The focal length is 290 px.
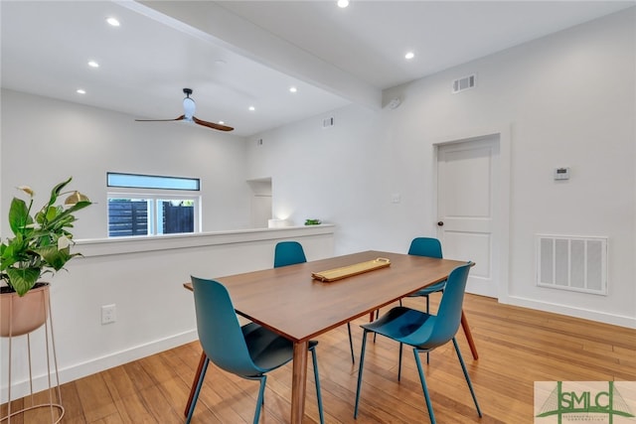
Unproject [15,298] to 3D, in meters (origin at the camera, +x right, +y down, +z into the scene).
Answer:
(-1.49, 0.42, 1.43)

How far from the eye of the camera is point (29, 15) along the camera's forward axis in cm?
259

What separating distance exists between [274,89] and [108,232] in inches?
152

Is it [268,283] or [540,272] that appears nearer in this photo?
[268,283]

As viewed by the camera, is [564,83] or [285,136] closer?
[564,83]

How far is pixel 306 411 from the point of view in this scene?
1.67 m

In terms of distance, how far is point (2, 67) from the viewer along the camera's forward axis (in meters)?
3.54

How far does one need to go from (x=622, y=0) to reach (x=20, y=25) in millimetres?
5474

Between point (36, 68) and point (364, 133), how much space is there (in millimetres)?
4394

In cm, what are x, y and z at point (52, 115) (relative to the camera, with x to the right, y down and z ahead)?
(-416, -151, 454)

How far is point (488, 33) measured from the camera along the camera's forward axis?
3.02 m

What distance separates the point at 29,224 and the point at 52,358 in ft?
3.21

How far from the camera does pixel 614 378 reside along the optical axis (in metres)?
1.93

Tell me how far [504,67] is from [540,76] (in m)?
0.39

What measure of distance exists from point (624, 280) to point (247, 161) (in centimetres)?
658

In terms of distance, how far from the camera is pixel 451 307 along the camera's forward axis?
1.44 metres

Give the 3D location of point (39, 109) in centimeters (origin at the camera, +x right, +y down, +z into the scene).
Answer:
(-425, -156, 443)

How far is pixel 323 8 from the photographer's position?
103 inches

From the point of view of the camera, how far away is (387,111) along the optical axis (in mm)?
4398

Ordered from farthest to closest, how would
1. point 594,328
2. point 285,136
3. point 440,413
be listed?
point 285,136, point 594,328, point 440,413

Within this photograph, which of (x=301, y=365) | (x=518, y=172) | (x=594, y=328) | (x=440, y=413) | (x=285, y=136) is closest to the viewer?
(x=301, y=365)

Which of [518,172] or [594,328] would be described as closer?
[594,328]

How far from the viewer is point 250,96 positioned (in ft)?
15.0
